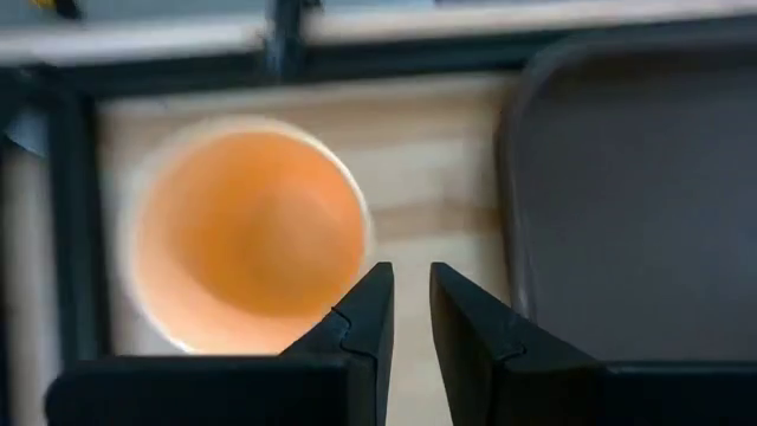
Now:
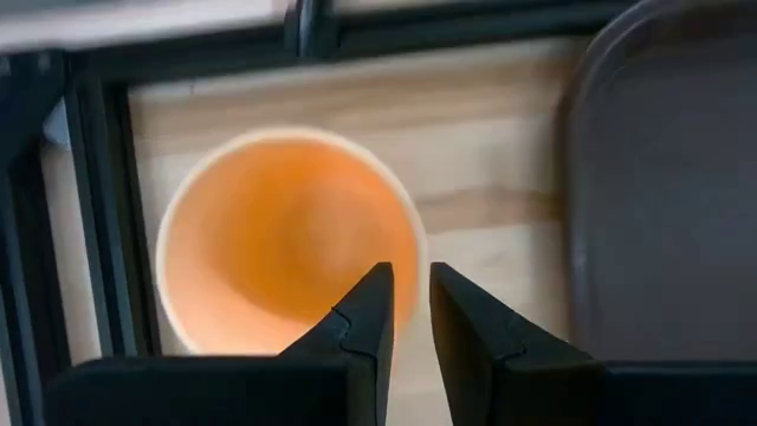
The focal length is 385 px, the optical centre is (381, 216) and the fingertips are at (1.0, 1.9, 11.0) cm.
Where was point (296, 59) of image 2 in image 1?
[268, 80]
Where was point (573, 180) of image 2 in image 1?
[508, 194]
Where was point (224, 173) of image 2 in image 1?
[194, 167]
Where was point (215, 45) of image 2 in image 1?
[191, 68]
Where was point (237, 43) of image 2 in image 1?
[211, 66]
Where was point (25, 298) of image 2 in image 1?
out of view
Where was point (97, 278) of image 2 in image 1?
[55, 280]
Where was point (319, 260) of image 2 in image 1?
[282, 261]
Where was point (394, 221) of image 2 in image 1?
[353, 224]
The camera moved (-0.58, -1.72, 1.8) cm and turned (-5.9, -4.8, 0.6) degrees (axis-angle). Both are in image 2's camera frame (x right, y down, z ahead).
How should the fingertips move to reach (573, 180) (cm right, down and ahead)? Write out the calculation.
Match in image 1: (508, 194)
Lens distortion: small
With the camera's turn undone = (508, 194) rotated by (5.9, 4.8, -0.6) degrees = (546, 151)
Parallax in y = 151 - 180 = -29 px
Pixels from centre = 151 - 216 = -65 px
Depth = (focal length * move down - pixels from centre * move ahead) / parallax = (385 * (-1.72) - (-65) * 1.8) / (-29) = (-662.2 - (-117)) / (-29) = -545.2 / (-29) = 18.8 cm
Right of the camera = (x - centre x) * depth / focal length = (573 - 381) * 18.8 / 385 = 9.4 cm
Down from the camera = (y - centre y) * depth / focal length = (180 - 216) * 18.8 / 385 = -1.8 cm
Offset = (right, down, depth) - fingertips = (9.4, -1.8, 18.8) - (1.0, 1.9, 11.0) = (8.4, -3.7, 7.8) cm
Between the fingers? no
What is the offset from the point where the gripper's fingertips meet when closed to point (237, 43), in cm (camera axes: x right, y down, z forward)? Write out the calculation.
Match in image 1: (211, 66)
Lens distortion: small
With the camera's turn undone = (211, 66) rotated by (5.9, 4.8, -0.6) degrees = (240, 26)
Parallax in y = 26 - 43 = -17 px
Pixels from centre = 26 - 216 = -190 px
Depth = (focal length * move down - pixels from centre * move ahead) / parallax = (385 * (-1.72) - (-190) * 1.8) / (-17) = (-662.2 - (-342)) / (-17) = -320.2 / (-17) = 18.8 cm
Right of the camera: about -7.1 cm
Down from the camera: about -8.6 cm
Offset = (right, down, depth) - fingertips = (-7.1, -8.6, 18.8) - (1.0, 1.9, 11.0) = (-8.1, -10.5, 7.8) cm
Between the fingers? no
